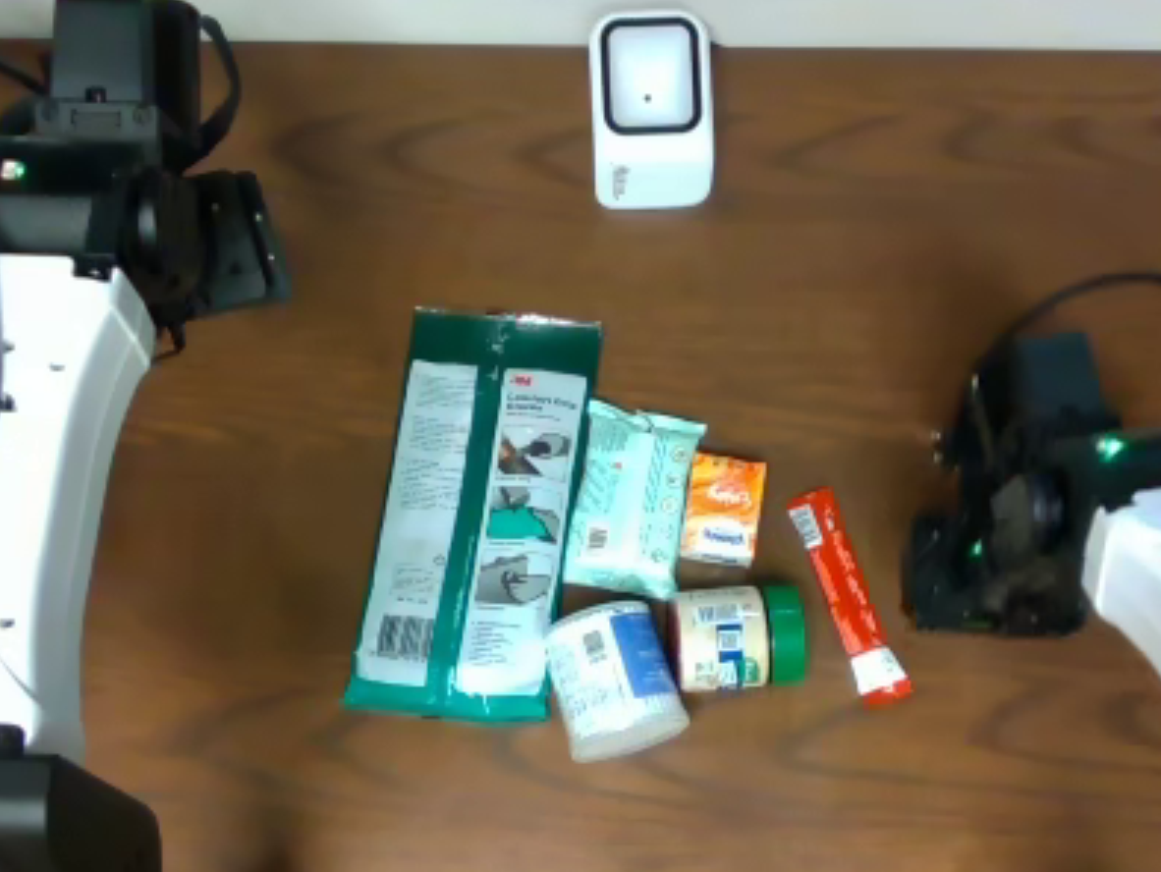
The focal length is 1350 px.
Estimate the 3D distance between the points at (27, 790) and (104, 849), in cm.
5.6
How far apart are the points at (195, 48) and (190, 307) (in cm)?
14.0
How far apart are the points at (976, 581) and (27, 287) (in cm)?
51.0
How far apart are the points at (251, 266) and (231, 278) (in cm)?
1.2
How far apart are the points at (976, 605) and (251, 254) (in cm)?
44.0
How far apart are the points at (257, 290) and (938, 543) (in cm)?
40.4
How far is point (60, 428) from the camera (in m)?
0.46
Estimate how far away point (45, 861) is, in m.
0.41
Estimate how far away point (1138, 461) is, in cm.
60.3
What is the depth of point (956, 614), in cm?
76.8
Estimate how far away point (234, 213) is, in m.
0.68
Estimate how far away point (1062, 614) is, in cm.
77.7
